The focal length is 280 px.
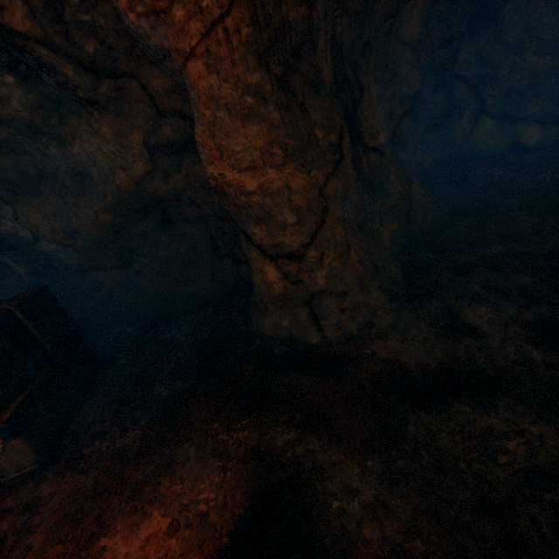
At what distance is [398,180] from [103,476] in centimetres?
639

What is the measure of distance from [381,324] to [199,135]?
310cm

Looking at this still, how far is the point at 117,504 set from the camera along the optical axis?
265 cm

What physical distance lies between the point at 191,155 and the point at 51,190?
319 centimetres

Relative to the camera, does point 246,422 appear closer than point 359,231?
Yes

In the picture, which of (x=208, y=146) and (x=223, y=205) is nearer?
(x=208, y=146)

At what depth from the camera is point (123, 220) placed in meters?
5.60

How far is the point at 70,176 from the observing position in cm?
546

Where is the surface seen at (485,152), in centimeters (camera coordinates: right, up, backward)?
(642, 397, -873)

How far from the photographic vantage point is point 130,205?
5.41 meters

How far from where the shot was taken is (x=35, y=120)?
181 inches

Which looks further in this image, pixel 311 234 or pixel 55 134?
pixel 55 134

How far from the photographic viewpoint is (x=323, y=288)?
358 cm

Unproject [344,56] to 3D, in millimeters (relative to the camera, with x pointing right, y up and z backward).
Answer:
(1089, 3736, -4680)

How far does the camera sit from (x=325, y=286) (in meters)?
3.56

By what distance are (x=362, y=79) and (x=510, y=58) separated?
229 inches

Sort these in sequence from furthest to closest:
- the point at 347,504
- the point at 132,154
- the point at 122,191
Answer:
the point at 122,191, the point at 132,154, the point at 347,504

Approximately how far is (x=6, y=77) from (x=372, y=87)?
236 inches

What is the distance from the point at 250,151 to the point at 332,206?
1.25m

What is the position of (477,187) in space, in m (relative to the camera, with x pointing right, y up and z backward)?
(4.76, 2.22, -6.73)

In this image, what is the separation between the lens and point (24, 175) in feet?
18.6

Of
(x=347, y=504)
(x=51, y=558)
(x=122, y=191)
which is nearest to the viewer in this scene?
(x=347, y=504)

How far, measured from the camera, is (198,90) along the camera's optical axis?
2.95m
